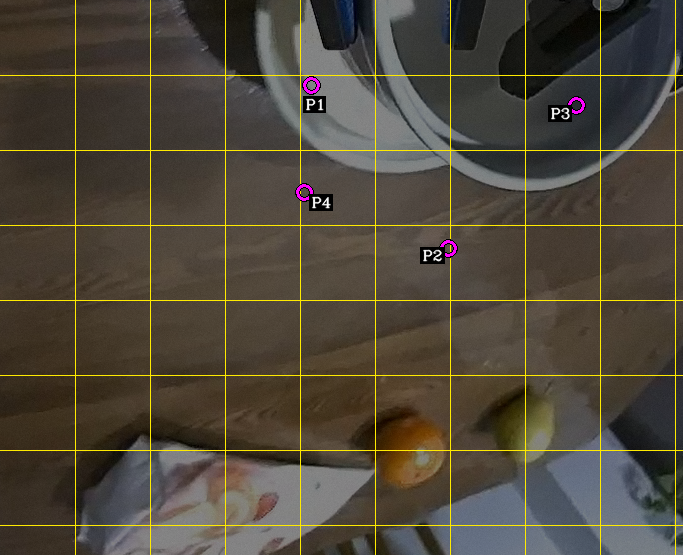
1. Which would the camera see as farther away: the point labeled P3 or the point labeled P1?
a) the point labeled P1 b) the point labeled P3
a)
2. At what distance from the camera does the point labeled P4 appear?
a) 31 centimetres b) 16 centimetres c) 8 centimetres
a)
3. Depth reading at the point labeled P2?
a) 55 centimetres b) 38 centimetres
b)
